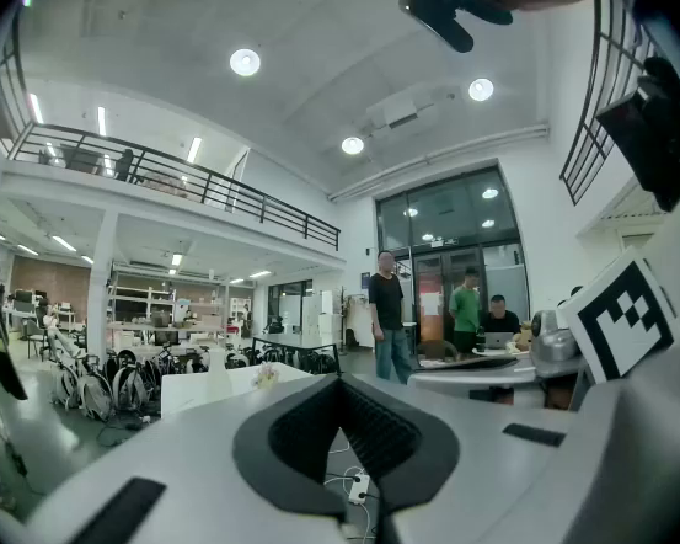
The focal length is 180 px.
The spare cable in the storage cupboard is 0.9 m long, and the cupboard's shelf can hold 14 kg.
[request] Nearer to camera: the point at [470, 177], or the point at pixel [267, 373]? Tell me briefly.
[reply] The point at pixel [267, 373], I think.
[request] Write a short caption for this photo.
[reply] A wrist camera's view of a bright two-level workshop with a few people near tall glass doors.
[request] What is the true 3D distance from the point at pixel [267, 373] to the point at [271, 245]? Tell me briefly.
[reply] Somewhere around 3.45 m.
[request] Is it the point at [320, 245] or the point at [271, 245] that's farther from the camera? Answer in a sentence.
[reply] I think the point at [320, 245].
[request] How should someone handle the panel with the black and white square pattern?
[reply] Hold it by its edges and keep the printed pattern clean and uncovered.
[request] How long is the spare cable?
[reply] 0.9 m
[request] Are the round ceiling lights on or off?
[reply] They are on
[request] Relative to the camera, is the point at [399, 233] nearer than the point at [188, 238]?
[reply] Nope.
